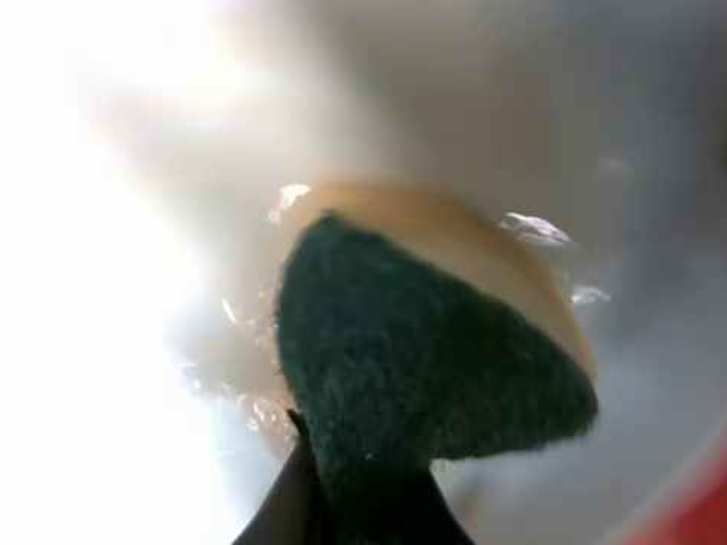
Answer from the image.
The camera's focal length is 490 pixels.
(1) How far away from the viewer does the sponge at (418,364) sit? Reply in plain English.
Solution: 69 mm, roughly.
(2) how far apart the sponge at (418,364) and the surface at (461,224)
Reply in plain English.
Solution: Close to 22 mm.
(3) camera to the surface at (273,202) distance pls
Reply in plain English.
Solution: Estimated at 69 mm.
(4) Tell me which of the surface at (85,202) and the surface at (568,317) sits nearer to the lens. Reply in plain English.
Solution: the surface at (85,202)
